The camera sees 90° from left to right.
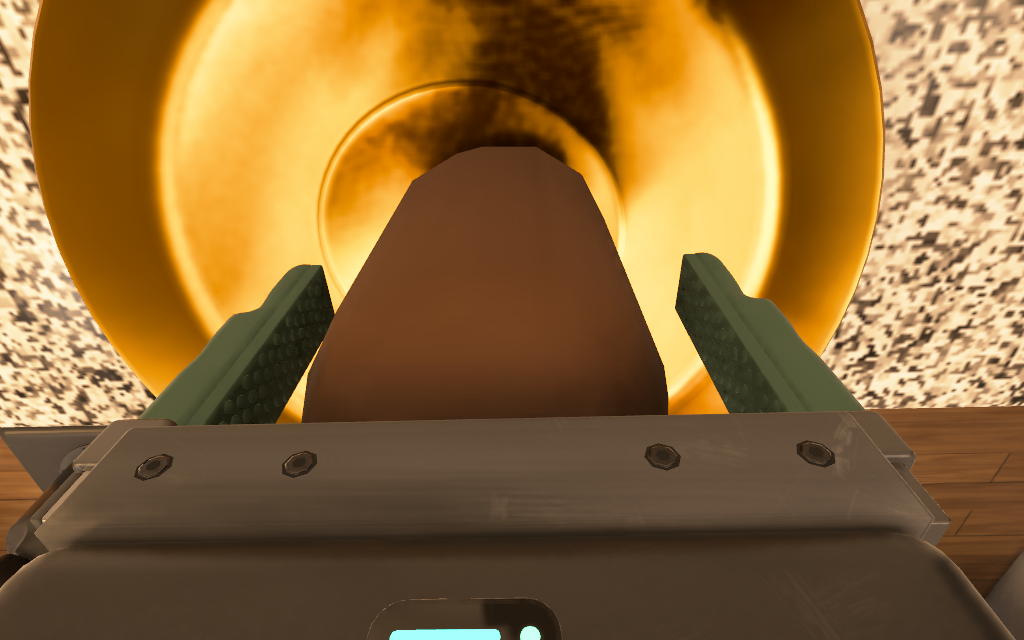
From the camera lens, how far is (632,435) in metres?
0.074

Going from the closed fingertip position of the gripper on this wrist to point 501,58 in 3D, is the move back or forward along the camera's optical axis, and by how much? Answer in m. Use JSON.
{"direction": "forward", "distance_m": 0.048}

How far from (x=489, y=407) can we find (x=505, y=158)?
0.374 ft

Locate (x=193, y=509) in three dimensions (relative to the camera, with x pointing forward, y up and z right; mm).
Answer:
(66, -24, -41)

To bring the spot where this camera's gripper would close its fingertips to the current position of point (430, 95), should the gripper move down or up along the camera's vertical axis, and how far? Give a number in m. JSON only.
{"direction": "up", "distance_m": 0.087}

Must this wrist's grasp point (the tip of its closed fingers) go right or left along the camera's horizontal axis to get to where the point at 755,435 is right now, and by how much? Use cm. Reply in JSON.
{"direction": "right", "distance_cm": 3.8}

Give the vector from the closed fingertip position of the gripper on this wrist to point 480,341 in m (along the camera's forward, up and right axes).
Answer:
(-0.069, -0.015, -0.003)

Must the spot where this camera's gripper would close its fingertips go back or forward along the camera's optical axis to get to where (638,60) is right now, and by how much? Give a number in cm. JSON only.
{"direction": "forward", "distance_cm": 4.4}

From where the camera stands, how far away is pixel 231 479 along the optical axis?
0.229 ft

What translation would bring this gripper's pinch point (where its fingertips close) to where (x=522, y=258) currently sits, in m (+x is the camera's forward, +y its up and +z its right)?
(-0.054, 0.003, 0.005)

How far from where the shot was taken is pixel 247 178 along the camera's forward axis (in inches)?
9.25

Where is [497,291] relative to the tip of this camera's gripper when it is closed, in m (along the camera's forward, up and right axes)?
(-0.061, -0.005, 0.000)

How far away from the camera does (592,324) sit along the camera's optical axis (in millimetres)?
102

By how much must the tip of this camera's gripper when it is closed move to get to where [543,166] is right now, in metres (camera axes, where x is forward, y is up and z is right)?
(0.011, 0.042, 0.014)

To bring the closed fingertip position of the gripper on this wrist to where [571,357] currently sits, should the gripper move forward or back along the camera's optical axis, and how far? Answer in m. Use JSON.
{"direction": "back", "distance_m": 0.069}

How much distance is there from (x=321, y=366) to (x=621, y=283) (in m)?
0.070

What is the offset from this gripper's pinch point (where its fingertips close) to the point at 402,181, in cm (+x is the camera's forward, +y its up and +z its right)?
(7.8, 5.5, -4.9)

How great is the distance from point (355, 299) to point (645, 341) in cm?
6.6

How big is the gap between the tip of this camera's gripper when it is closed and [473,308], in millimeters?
65

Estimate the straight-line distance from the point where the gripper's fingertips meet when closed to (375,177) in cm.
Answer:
11.3
